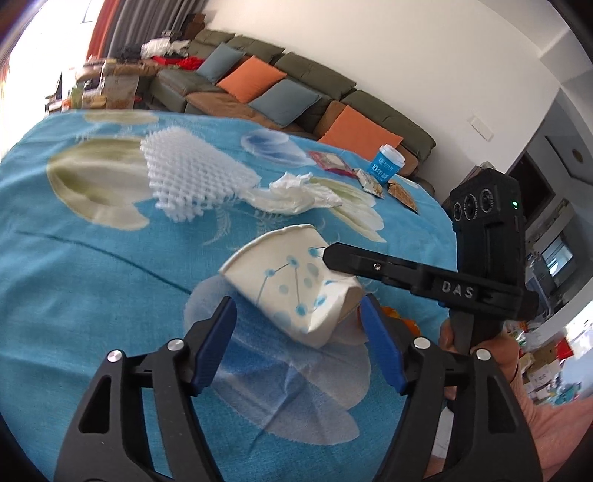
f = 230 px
Query: Which is farther from the spot the photo was taken from, the spot at (410, 218) or the spot at (367, 151)?
Result: The spot at (367, 151).
Query: Check the photo: how much farther is the spot at (364, 87) than the spot at (189, 263)?
Result: 126.4 cm.
Query: I'd like to know how much farther the spot at (168, 99) is than the spot at (198, 265) from where the camera is.
Result: 121.3 cm.
Query: What distance is the spot at (138, 144) from the camera at?
Result: 19.0 cm.
Query: Now find how far the spot at (367, 151) is from the spot at (168, 99).
Result: 158.5 cm.
